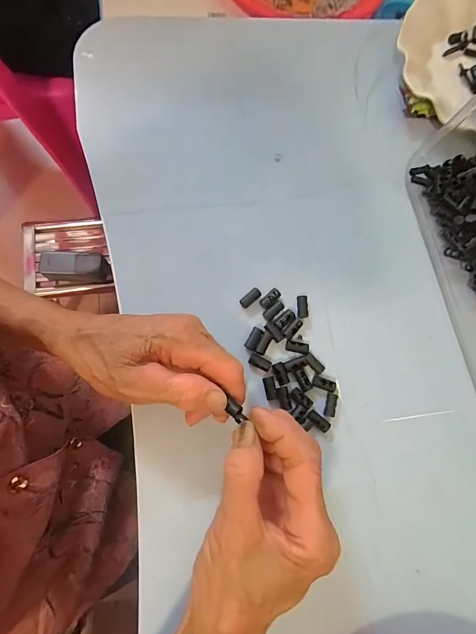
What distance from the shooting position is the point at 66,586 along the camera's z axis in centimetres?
31.7

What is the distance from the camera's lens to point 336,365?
442 mm

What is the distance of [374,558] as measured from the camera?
25.2 centimetres

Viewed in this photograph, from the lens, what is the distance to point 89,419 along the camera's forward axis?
1.184 feet

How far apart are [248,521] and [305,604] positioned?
0.444 feet

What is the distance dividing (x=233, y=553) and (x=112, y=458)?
8.56 inches

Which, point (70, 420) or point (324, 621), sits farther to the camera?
point (70, 420)

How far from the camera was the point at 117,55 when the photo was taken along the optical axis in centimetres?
31.9

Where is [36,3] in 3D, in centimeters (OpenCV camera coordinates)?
(-33.4, -52.2, 55.3)

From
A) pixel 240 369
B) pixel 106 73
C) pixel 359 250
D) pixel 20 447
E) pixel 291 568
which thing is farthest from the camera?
pixel 359 250

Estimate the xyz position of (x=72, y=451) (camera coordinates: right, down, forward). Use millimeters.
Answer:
(-169, 137, 339)

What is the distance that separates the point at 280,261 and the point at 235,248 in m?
0.06

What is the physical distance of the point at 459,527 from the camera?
265 millimetres

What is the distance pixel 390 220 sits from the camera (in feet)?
1.23

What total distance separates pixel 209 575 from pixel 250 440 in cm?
6.7

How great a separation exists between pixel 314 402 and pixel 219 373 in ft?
0.31

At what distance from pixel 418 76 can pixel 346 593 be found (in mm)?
460

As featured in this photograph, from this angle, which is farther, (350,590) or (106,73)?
(106,73)

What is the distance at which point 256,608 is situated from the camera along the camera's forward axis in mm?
162

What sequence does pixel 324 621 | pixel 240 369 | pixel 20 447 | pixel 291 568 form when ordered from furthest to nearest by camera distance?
pixel 20 447
pixel 324 621
pixel 240 369
pixel 291 568

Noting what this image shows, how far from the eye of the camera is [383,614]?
0.24m

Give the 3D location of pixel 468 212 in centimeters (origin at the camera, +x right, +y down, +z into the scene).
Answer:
(19.8, -9.0, 28.6)

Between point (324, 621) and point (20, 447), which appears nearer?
point (324, 621)
